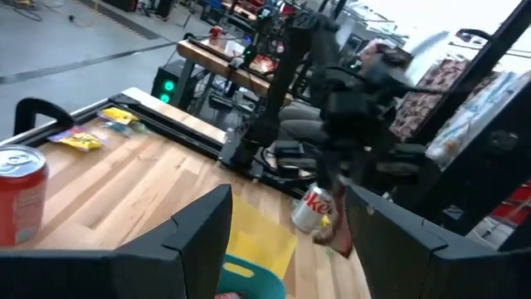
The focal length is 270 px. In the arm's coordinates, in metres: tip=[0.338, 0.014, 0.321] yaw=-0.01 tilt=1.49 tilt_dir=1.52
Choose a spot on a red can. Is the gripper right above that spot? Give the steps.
Red can: pixel (22, 161)
Going straight down, the gripper lands: below the image
Offset right in the image ≈ -0.235 m
Offset up in the image ≈ 0.186 m
Image right, in the arm's axes = (cos(yaw), sin(yaw)) = (cos(-0.01), sin(-0.01)) = (1.000, -0.010)
Image up, in the arm's axes = (-sin(yaw), cos(yaw)) = (0.010, 1.000)
Move = offset right · image right + offset up · image up = -0.235 · (1.000, -0.010) + 0.186 · (0.010, 1.000) = (-0.233, 0.188) m
Target = tip + move = (0.338, 0.014) + (-0.233, 0.188) = (0.105, 0.202) m
Distance to move = √((-0.233)² + 0.188²) = 0.299 m
Lined up (within 0.02 m)? 0.299 ≥ 0.02, so no
